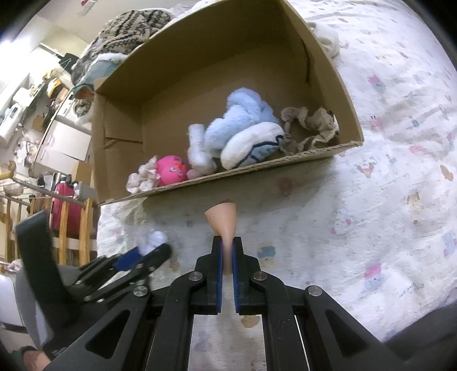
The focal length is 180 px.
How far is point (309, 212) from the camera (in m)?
0.149
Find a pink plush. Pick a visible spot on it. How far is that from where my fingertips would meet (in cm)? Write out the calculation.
Where the fingertips would meet: at (228, 246), depth ≈ 12.9 cm
Pink plush: at (171, 169), depth ≈ 20.1 cm
Forward = object depth − fingertip depth = 20.1 − 12.9 = 7.2 cm
Right of the fingertips ≈ -6.8 cm
Down from the fingertips ≈ -7.0 cm
Total distance = √(forward² + right² + down²) = √(7.2² + (-6.8)² + (-7.0)²) = 12.1 cm
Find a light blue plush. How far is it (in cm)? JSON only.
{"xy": [242, 120], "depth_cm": 13.6}
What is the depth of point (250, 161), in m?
0.140
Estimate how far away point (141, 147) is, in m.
0.268
